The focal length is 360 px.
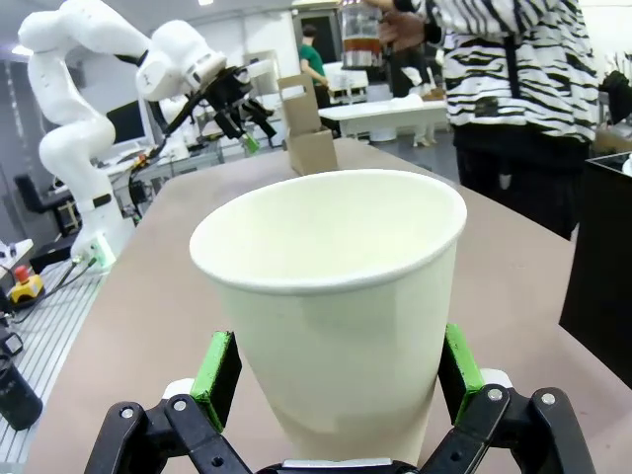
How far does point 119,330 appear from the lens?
1.168 ft

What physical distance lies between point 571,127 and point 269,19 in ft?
21.428

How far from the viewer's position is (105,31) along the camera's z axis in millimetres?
605

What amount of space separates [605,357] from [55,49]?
113.9 cm

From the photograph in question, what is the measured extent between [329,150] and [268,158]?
338mm

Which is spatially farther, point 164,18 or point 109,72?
point 109,72

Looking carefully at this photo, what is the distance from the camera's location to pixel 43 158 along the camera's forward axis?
66.8 cm

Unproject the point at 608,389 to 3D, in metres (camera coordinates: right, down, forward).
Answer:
(0.210, 0.103, 0.180)

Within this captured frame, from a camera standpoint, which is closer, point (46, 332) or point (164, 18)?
point (46, 332)

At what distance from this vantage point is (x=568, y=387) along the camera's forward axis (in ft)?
0.644

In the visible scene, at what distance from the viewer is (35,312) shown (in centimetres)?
71.2

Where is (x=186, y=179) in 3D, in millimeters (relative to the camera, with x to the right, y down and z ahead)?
(-382, -194, 997)

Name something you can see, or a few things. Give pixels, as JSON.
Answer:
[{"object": "cup", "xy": [336, 297]}]

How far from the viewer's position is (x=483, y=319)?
0.285m

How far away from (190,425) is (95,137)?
3.074 feet

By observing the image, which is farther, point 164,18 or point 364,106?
point 164,18

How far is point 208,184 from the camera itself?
0.886 metres

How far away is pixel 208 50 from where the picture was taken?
628mm
